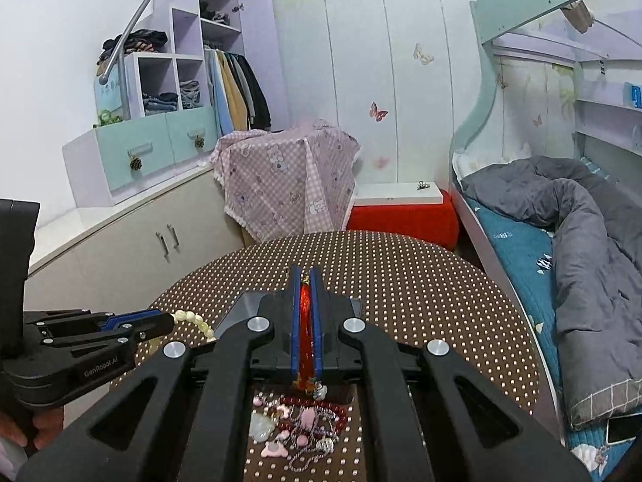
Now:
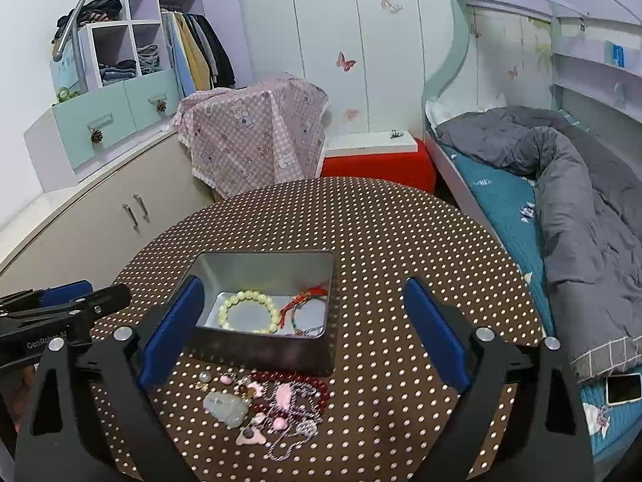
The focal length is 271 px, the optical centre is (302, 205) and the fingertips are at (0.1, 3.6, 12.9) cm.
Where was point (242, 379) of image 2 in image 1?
[272, 402]
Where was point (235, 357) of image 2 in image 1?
[266, 384]
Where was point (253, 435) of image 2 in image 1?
[277, 449]
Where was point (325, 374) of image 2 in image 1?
[345, 402]
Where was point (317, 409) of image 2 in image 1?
[335, 430]
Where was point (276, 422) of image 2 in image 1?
[299, 439]
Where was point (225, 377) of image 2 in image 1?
[257, 399]
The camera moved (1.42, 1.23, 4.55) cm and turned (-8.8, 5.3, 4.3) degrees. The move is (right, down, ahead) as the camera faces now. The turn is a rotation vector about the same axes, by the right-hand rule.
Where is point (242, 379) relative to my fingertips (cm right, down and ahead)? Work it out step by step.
Same point in image 1: (272, 402)
Lens distortion: too large to triangulate
Depth ~ 19.6 cm
Right of the camera ~ -5.3 cm
Down from the camera ~ 15.2 cm
Offset = (right, down, depth) - fingertips = (-5.3, 15.2, 19.6) - (0.1, 3.6, 12.9) = (-5.4, 11.6, 6.7) cm
Between the fingers? no
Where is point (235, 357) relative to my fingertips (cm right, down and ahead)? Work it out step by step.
Same point in image 1: (266, 384)
Lens distortion: too large to triangulate
Depth ~ 20.1 cm
Right of the camera ~ -5.8 cm
Down from the camera ~ 13.0 cm
Offset = (right, down, depth) - fingertips = (-5.8, 13.0, 20.1) - (0.1, 3.6, 12.9) = (-5.9, 9.4, 7.2) cm
Between the fingers? no
